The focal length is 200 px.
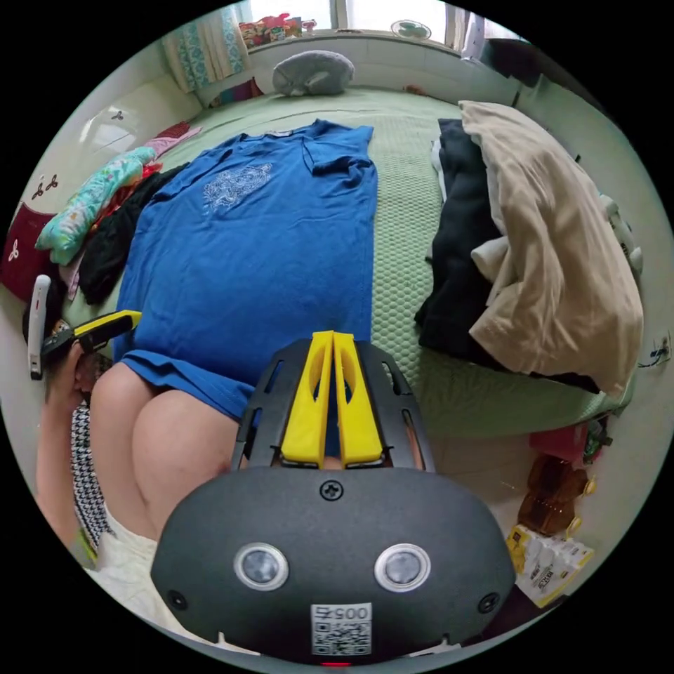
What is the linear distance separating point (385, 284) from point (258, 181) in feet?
0.88

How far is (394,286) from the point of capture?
0.17 meters

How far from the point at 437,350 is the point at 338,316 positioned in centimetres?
8.8

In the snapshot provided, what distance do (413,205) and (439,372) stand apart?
0.644 ft

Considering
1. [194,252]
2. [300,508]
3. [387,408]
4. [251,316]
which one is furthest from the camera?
[194,252]

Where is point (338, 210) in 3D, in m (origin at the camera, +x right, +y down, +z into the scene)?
(0.000, -0.152, 0.202)

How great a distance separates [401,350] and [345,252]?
0.11 metres

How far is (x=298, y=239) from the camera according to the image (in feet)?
0.65

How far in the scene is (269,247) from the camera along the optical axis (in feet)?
0.65

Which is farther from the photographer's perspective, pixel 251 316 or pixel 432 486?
pixel 251 316

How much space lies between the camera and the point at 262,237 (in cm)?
20.3

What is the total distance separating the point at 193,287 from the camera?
0.20 meters

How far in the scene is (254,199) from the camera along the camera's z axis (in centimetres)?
22.3

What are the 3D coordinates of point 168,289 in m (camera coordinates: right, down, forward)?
(-0.234, -0.069, 0.202)

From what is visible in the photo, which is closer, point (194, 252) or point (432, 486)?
point (432, 486)

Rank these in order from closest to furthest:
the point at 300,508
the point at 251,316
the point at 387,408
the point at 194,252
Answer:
the point at 300,508
the point at 387,408
the point at 251,316
the point at 194,252

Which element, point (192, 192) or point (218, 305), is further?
point (192, 192)

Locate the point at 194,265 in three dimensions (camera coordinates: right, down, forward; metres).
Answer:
(-0.189, -0.098, 0.204)

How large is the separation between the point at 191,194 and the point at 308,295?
327mm

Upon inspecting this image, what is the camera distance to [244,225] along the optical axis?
213mm

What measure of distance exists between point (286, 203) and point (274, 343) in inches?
7.36

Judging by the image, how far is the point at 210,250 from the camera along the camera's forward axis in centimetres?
20.7

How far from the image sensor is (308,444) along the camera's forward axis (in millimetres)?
61
